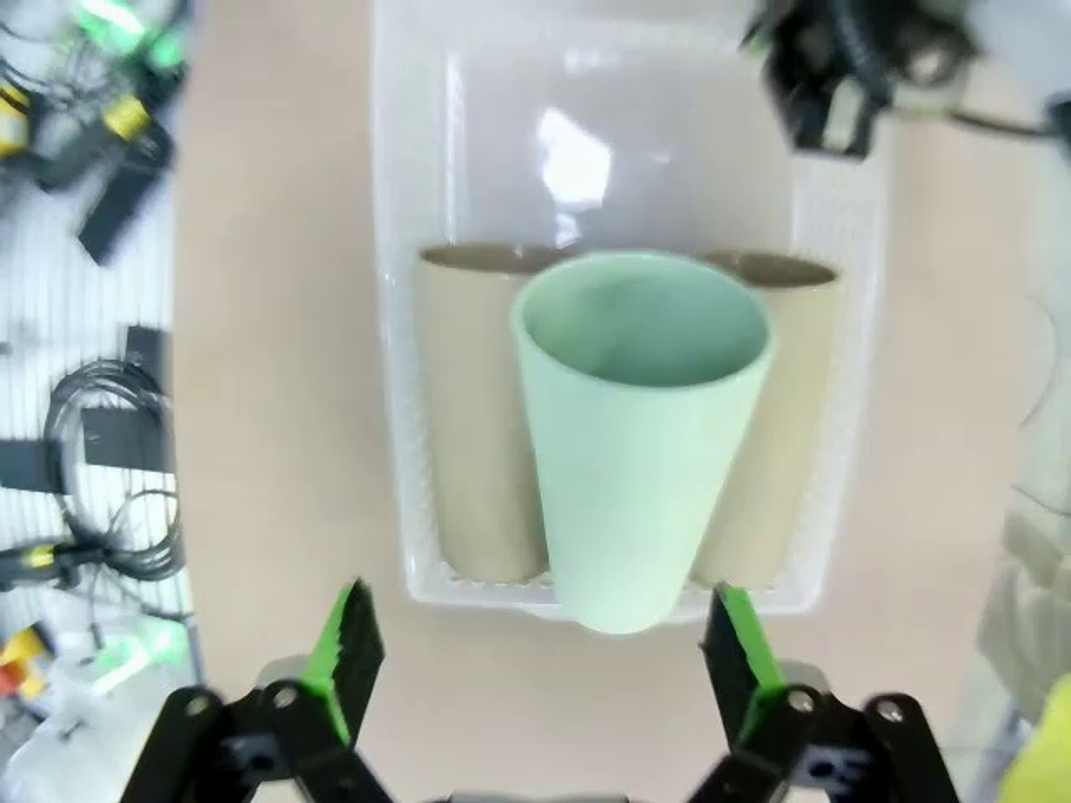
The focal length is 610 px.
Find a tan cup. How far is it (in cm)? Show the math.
Location: (489, 514)
Edges: (470, 578), (495, 244)
Size in pixels = √((495 - 470)² + (578 - 244)²) = 335 px
True size ≈ 16.8 cm
Distance = focal length · true size / size in pixels = 610 · 16.8 / 335 = 30.6 cm
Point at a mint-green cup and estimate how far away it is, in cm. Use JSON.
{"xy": [645, 350], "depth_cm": 24.2}
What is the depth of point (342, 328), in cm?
35.3
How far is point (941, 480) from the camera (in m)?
0.345
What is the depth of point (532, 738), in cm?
38.8
